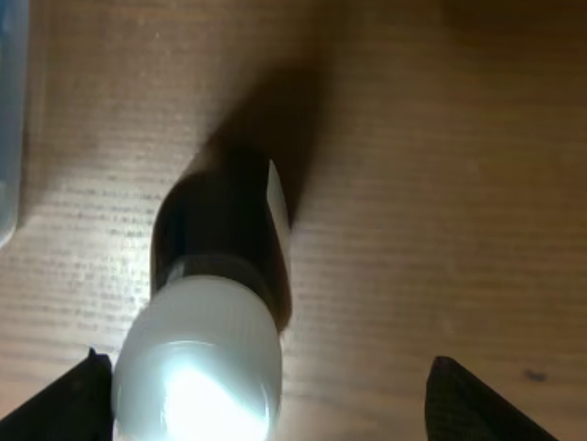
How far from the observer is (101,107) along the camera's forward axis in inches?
7.06

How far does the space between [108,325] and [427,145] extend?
0.467ft

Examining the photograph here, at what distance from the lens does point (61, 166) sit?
0.611 ft

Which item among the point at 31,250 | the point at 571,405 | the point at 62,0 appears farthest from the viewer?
the point at 571,405

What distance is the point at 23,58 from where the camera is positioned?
172 mm

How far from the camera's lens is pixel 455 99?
0.593 ft

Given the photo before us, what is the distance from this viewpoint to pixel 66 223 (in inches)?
7.60

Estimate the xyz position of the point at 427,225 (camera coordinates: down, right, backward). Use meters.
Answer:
(0.002, 0.050, -0.195)

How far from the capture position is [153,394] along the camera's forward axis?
0.085 m

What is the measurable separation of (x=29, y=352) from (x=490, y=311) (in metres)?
0.189

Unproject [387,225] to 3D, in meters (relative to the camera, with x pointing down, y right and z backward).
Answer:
(0.002, 0.035, -0.195)

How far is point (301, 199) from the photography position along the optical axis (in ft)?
0.628

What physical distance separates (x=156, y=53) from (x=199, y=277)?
0.346 ft

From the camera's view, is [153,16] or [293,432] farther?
[293,432]

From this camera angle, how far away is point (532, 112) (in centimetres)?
18.2

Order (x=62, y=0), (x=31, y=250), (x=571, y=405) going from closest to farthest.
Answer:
(x=62, y=0), (x=31, y=250), (x=571, y=405)

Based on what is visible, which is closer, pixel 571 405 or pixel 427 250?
pixel 427 250

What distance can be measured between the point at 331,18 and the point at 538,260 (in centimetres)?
11.9

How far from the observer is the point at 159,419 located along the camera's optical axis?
86mm

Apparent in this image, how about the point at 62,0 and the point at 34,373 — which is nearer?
the point at 62,0

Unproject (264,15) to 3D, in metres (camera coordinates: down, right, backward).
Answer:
(-0.069, -0.010, -0.170)

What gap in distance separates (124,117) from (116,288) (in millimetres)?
68

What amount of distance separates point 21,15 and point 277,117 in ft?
0.305
